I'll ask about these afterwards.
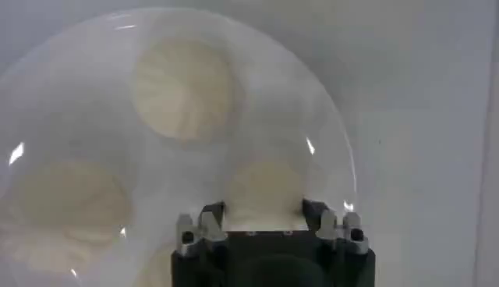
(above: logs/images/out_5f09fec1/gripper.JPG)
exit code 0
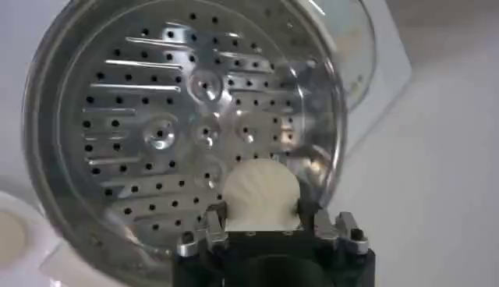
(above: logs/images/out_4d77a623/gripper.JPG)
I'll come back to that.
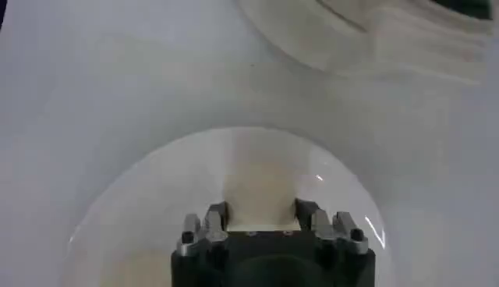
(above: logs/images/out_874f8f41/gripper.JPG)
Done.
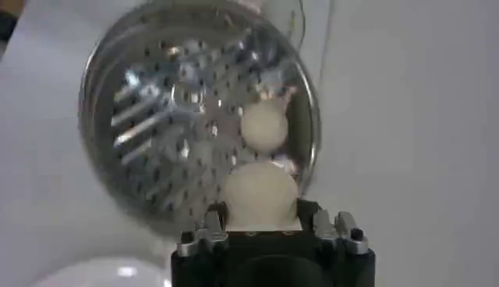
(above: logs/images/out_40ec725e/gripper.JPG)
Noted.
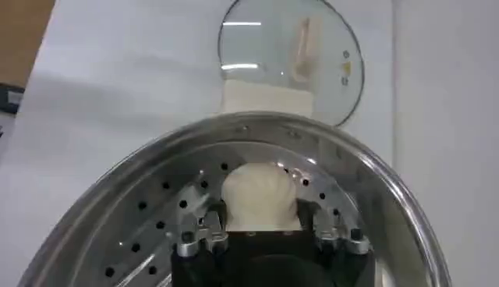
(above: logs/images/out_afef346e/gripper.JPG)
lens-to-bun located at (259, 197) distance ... 18.3 cm
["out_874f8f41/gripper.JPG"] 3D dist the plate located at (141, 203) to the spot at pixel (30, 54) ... 16.0 cm
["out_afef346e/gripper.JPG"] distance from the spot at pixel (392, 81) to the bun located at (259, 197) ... 46.8 cm
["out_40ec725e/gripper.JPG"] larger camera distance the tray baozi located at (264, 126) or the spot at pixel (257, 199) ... the tray baozi located at (264, 126)
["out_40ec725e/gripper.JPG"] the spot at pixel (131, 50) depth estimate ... 31.8 cm
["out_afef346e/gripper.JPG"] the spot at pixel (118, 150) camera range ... 35.4 cm
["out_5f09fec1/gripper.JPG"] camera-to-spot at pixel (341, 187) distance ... 23.9 cm
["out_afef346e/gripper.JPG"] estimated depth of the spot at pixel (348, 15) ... 51.2 cm
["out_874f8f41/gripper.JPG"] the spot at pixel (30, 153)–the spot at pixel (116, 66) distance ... 10.3 cm
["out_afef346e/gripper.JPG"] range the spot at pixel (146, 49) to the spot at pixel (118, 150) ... 16.2 cm
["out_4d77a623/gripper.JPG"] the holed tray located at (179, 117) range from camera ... 27.9 cm
